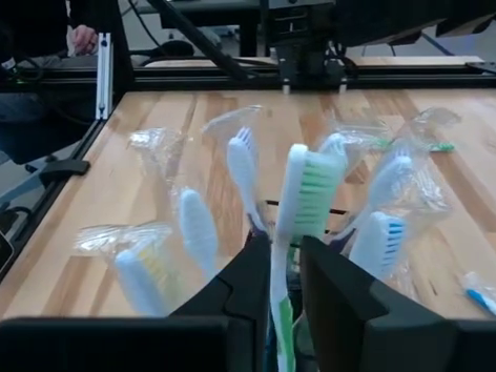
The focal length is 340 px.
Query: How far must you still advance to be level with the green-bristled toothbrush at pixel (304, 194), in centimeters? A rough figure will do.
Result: 1 centimeter
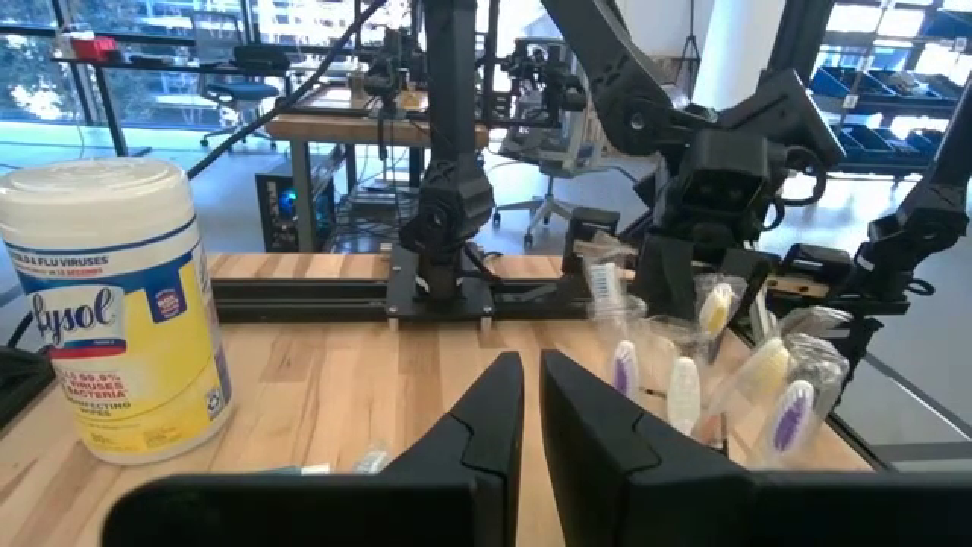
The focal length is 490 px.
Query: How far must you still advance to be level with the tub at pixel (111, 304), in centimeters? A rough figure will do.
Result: 19 centimeters
